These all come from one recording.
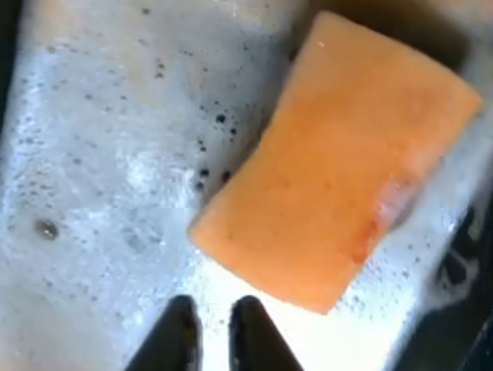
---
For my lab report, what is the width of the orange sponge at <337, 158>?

Roughly 2.0 inches

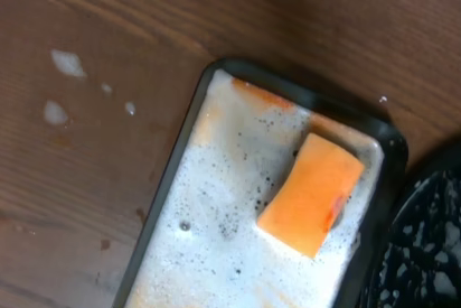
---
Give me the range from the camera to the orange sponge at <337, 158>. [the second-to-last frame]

Roughly 6.5 inches

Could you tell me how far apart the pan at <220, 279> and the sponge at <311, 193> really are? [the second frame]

Roughly 4.3 inches

